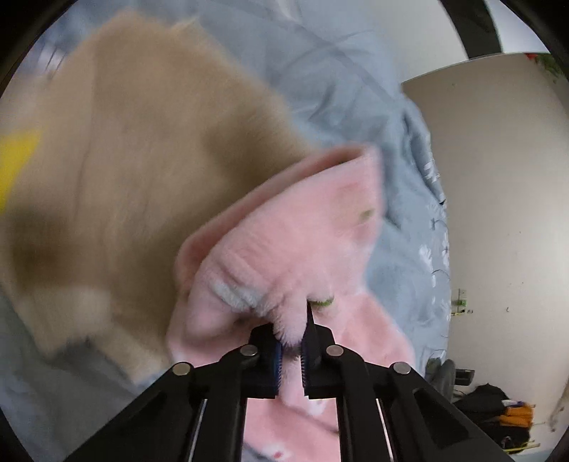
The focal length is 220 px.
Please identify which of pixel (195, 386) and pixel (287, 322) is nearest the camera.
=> pixel (195, 386)
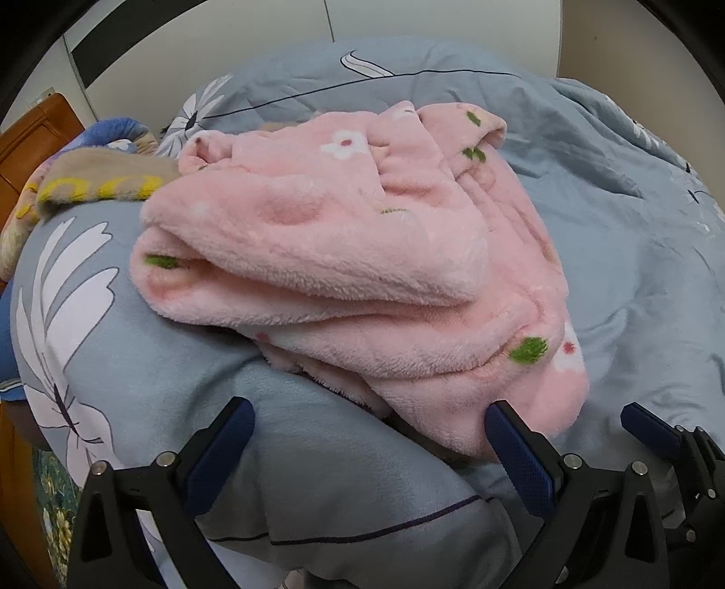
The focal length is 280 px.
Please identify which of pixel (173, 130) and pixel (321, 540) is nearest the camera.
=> pixel (321, 540)
